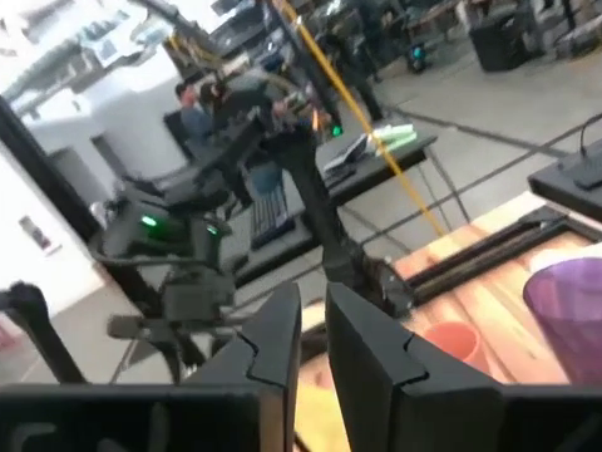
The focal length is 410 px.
For this image, determine the depth of pixel (x=124, y=378).
=> 9.9 feet
Estimate the camera's range to pixel (x=472, y=160).
=> 10.9 feet
How far back from the lens is pixel (x=595, y=178)?
=> 3.7 feet
Can you estimate how far pixel (x=559, y=182) is from pixel (x=68, y=67)?
=> 15.6 feet
Which is nearer in depth, pixel (x=68, y=67) or pixel (x=487, y=143)?
=> Pixel (x=487, y=143)
camera to pixel (x=559, y=182) distance pls
=> 4.0 feet
From this vantage point, how far off is pixel (x=137, y=365)?
=> 10.2 feet
